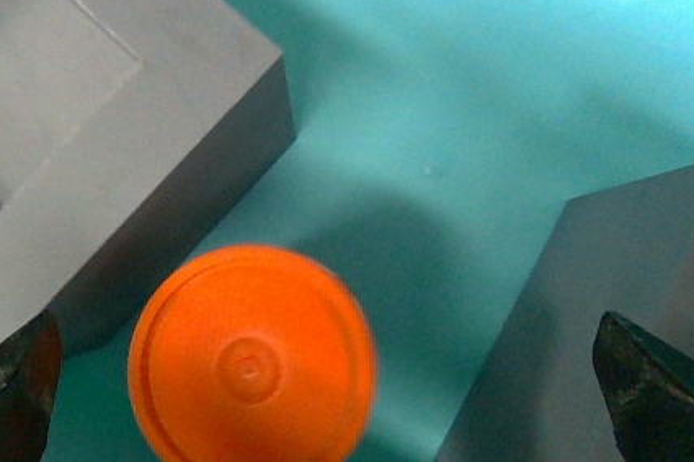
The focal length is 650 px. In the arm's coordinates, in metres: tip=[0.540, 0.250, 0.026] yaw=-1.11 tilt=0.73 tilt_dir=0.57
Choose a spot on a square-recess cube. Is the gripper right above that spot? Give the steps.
Square-recess cube: pixel (0, 102)
Spot straight below the gripper: (314, 326)
Error right in the picture ≈ -0.069 m
Error up in the picture ≈ 0.046 m
Picture right, in the arm's axes = (cos(yaw), sin(yaw)) = (cos(-1.11), sin(-1.11)) = (0.445, -0.896)
Picture up, in the arm's axes = (-sin(yaw), cos(yaw)) = (0.896, 0.445)
Move = error right × picture right + error up × picture up = -0.069 × (0.445, -0.896) + 0.046 × (0.896, 0.445) = (0.011, 0.082) m
New position = tip + move = (0.540, 0.250) + (0.011, 0.082) = (0.551, 0.332) m
Distance to move = √(0.011² + 0.082²) = 0.083 m
Lined up (within 0.02 m)? 0.083 ≥ 0.02, so no
